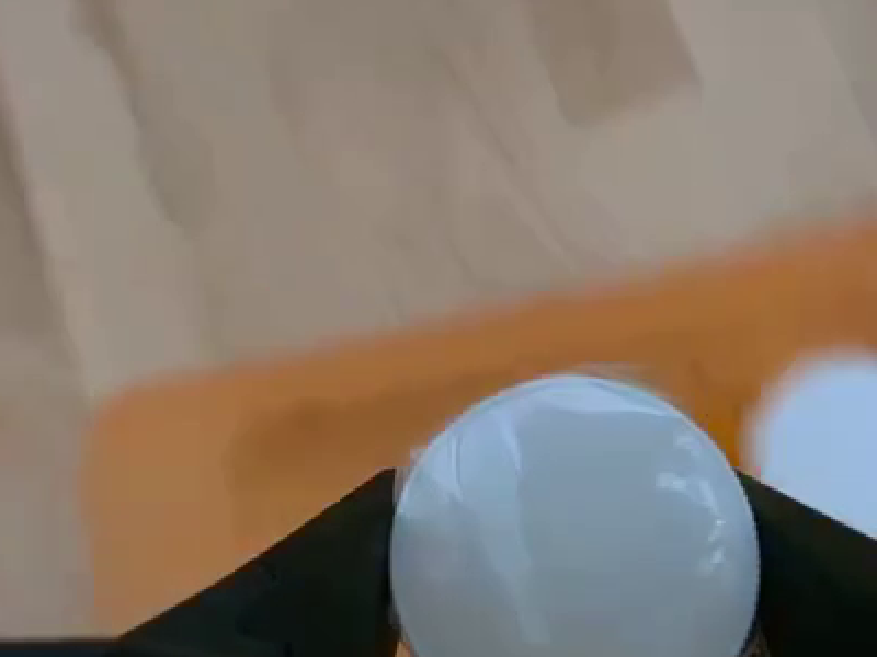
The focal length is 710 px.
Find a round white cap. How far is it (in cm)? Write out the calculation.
Location: (575, 537)
Edge pixels: (391, 562), (757, 562)
Size in pixels = 757 − 391 = 366 px
Physical size ≈ 4.3 cm
Distance = focal length × physical size ÷ size in pixels = 710 × 4.3 ÷ 366 = 8.3 cm
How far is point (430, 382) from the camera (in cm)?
23.7
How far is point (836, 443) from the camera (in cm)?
16.2
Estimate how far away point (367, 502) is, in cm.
9.1
